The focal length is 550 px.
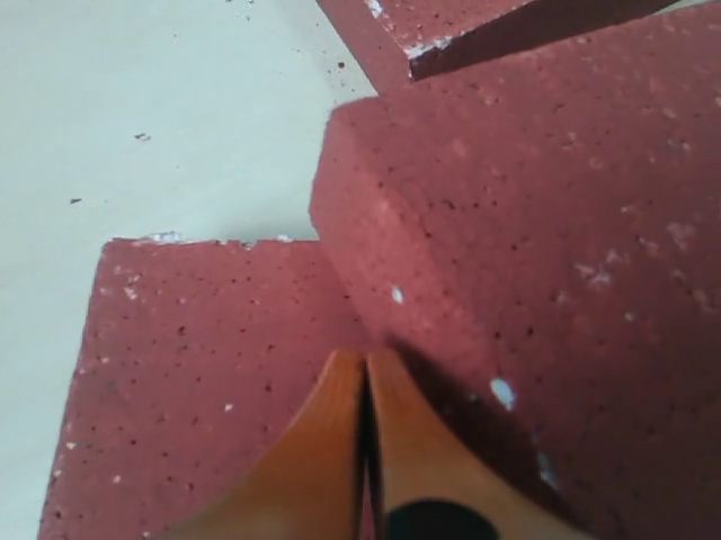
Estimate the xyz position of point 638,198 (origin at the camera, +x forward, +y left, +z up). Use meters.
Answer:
(0.119, -0.059, 0.010)

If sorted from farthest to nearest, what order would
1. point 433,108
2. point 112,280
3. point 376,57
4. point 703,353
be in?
point 376,57 > point 112,280 > point 433,108 > point 703,353

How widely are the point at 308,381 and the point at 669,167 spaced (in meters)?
0.103

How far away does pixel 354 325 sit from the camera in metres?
0.159

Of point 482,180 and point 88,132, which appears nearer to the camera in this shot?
point 482,180

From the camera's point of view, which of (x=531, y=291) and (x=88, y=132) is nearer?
(x=531, y=291)

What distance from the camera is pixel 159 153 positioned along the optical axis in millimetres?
245

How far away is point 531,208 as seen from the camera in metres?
0.117

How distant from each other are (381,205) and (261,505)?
2.72 inches

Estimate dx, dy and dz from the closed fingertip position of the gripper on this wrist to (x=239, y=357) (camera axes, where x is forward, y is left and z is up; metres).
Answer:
(0.037, 0.035, 0.000)

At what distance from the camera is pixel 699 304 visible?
0.353ft

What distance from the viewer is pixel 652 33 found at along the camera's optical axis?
144 millimetres

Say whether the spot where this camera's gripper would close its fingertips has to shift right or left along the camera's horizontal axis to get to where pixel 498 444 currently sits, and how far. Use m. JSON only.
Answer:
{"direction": "right", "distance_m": 0.024}

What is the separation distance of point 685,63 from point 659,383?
84mm

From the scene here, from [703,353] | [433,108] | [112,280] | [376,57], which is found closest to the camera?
[703,353]

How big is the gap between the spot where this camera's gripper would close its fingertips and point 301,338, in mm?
42

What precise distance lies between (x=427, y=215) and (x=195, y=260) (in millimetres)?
84

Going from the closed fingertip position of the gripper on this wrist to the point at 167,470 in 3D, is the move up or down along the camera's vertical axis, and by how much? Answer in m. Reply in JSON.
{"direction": "down", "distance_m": 0.027}

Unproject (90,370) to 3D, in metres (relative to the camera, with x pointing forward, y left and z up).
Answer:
(0.156, 0.074, -0.035)

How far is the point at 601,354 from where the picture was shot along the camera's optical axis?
103mm

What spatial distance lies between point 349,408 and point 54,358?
167 millimetres

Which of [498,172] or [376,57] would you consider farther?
[376,57]

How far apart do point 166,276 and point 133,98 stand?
0.128m

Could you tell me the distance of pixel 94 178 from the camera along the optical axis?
242 mm

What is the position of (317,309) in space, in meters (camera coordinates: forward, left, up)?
(0.161, 0.012, -0.019)

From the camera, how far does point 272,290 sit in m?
0.164

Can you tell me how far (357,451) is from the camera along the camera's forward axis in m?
0.086
